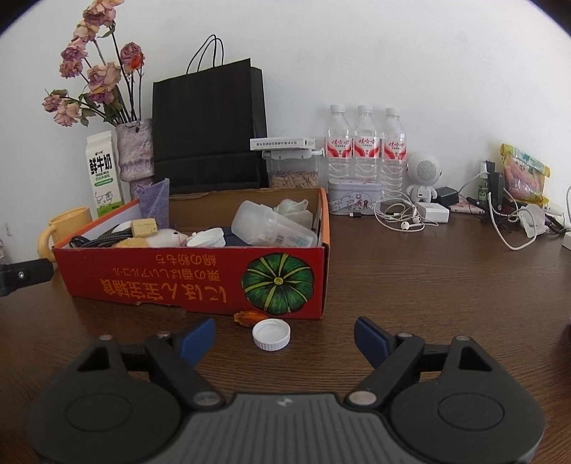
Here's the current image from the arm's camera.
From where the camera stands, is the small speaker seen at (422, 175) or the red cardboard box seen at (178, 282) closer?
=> the red cardboard box
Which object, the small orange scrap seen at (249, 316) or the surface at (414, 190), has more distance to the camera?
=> the surface at (414, 190)
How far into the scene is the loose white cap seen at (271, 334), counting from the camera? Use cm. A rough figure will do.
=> about 20 cm
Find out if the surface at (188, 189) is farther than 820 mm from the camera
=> nope
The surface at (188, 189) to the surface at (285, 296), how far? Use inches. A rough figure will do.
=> about 17 in
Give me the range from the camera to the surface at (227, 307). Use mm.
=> about 232 mm
